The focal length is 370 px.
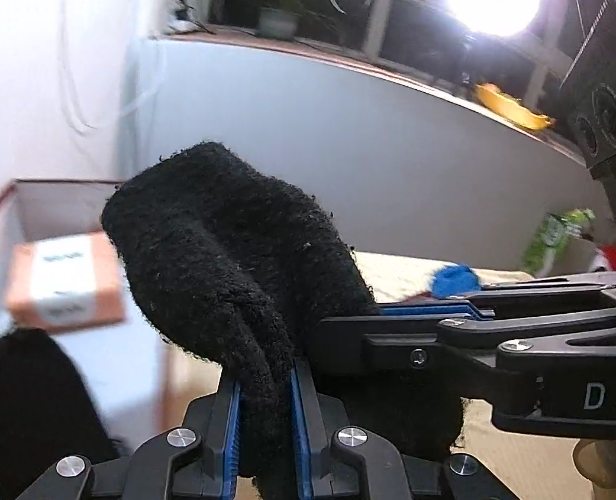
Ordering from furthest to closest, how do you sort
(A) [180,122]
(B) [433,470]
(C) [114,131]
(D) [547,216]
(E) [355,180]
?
(D) [547,216] → (E) [355,180] → (A) [180,122] → (C) [114,131] → (B) [433,470]

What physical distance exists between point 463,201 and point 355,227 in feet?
0.95

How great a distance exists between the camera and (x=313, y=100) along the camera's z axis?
66.2 cm

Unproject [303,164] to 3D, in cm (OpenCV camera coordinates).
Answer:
(-0.7, -17.5, 73.1)

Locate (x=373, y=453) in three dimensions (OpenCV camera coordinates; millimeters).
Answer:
(15, 43, 69)

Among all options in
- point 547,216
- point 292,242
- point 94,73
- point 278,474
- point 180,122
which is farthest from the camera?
point 547,216

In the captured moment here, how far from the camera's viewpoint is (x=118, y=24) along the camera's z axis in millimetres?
429

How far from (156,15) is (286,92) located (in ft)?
1.09

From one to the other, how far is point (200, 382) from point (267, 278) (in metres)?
0.17

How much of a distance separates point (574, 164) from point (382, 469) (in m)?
1.15

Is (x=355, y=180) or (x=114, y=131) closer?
(x=114, y=131)

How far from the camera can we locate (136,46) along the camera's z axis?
53.3 centimetres

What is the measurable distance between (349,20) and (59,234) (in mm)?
1254

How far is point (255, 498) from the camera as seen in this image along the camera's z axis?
0.633 ft

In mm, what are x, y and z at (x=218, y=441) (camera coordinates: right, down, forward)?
(-20, 43, 72)

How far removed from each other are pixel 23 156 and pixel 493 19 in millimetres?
989

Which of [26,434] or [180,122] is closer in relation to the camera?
[26,434]

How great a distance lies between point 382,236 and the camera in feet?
2.84

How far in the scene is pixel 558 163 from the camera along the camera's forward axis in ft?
2.73

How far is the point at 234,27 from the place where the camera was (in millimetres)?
1122

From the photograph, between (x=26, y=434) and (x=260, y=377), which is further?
(x=26, y=434)

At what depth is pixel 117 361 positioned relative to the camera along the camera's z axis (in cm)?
24.6

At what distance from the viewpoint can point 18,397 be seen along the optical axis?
0.16m
